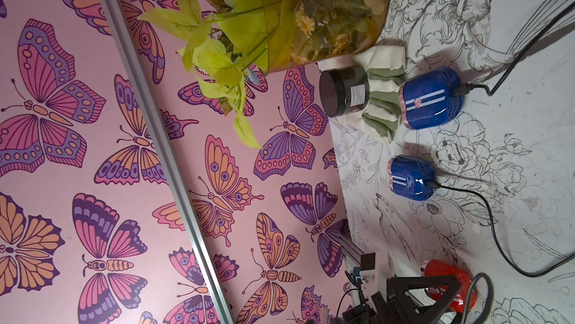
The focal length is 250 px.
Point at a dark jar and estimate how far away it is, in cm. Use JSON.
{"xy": [344, 87], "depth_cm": 37.7}
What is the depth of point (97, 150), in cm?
54.7
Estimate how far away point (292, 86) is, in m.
0.65
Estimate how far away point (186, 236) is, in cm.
64.2
